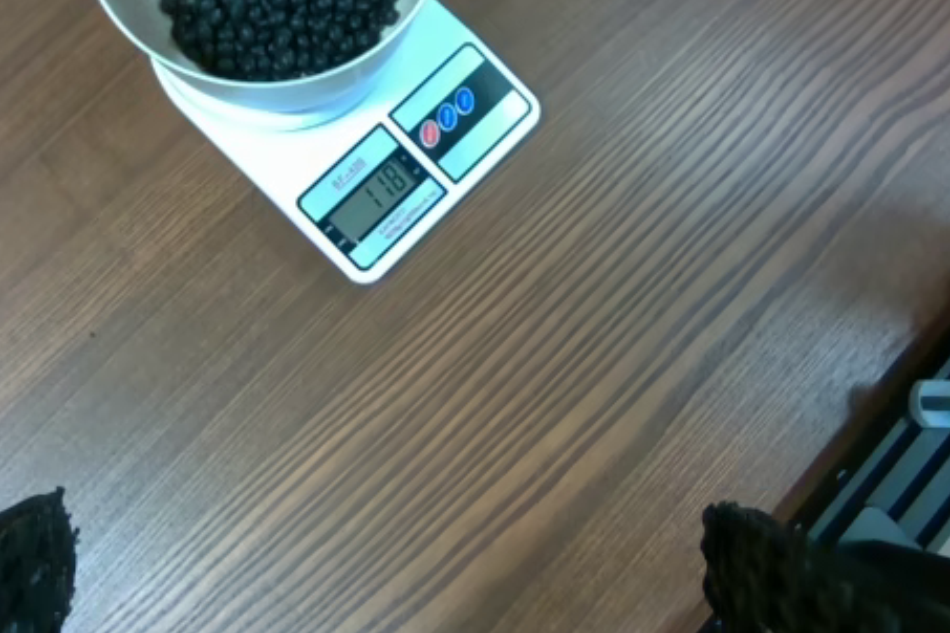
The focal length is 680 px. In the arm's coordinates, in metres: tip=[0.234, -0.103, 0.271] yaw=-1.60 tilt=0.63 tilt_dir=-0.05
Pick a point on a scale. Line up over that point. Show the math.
Scale: pixel (372, 164)
Going straight down, the gripper lands at: (392, 447)
Error right in the picture: about -0.013 m
Error up in the picture: about 0.154 m
Picture right, in the arm's axes = (cos(yaw), sin(yaw)) = (cos(-1.60), sin(-1.60)) = (-0.029, -1.000)
Picture up, in the arm's axes = (-sin(yaw), cos(yaw)) = (1.000, -0.029)
Move = error right * picture right + error up * picture up = -0.013 * (-0.029, -1.000) + 0.154 * (1.000, -0.029) = (0.154, 0.009) m
Target = tip + move = (0.234, -0.103) + (0.154, 0.009) = (0.388, -0.094) m
Distance to move = sqrt(0.154^2 + 0.009^2) = 0.154 m
Lined up to begin with (within 0.02 m)? 0.154 >= 0.02, so no
